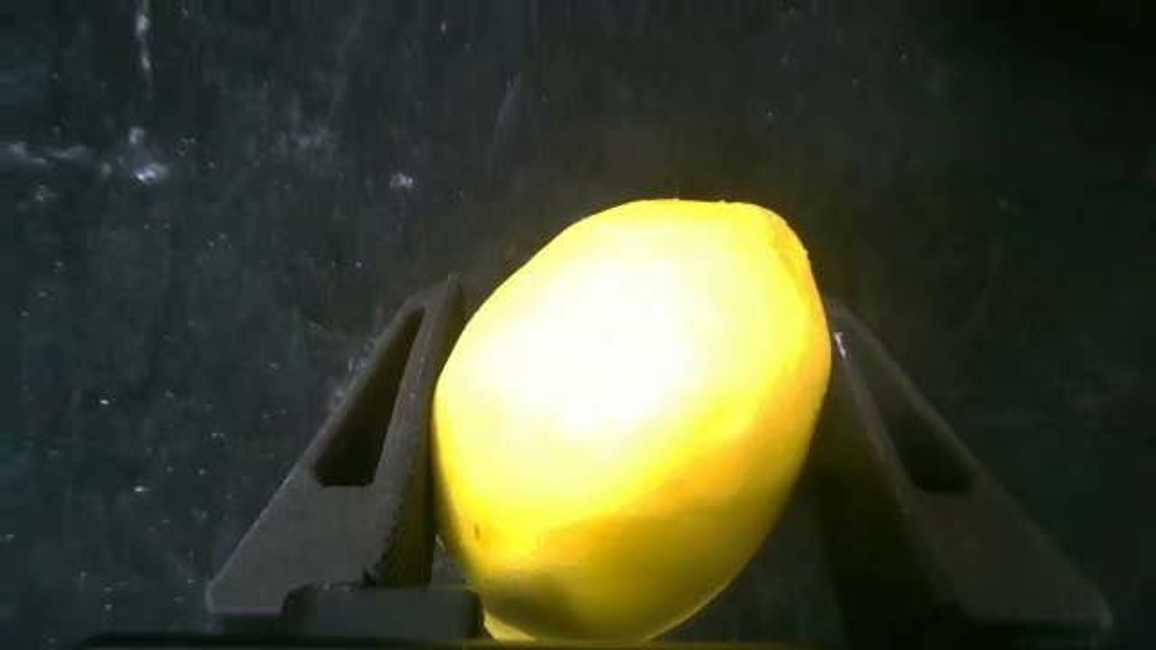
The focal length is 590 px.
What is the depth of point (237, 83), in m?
0.142
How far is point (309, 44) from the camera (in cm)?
14.0
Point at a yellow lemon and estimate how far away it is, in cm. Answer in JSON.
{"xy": [633, 381], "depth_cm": 8.1}
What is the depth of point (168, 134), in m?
0.145
